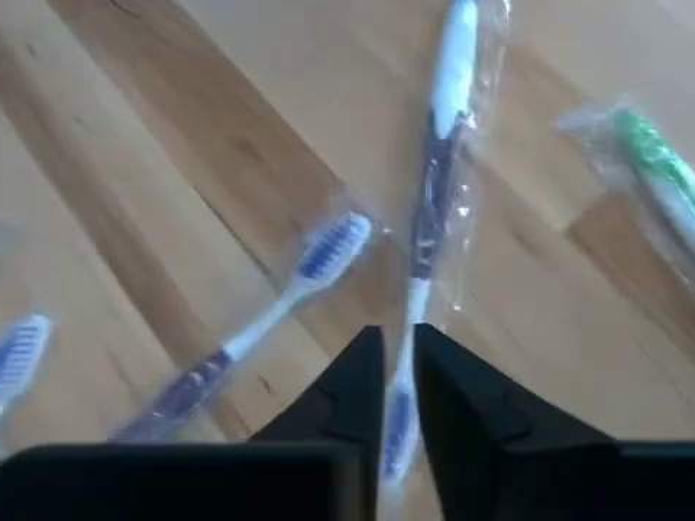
What is the distance between the camera and the surface at (178, 249)? (Unit: m) 0.175 m
What is the distance between the camera and the purple-and-white wrapped toothbrush at (435, 159)? (Unit: m) 0.166 m
What is the distance between the camera and the surface at (498, 70)? (Unit: m) 0.173 m
What is the distance between the camera and the surface at (535, 416)? (Unit: m) 0.062 m
What is the distance between the camera and the surface at (18, 139)? (Unit: m) 0.198 m
What is the distance between the camera and the surface at (272, 271)? (Unit: m) 0.168 m
How far from the camera would you say the surface at (252, 161) is? (Unit: m) 0.179 m
So how far away from us is the surface at (110, 411) in this picture? (Unit: m) 0.165 m
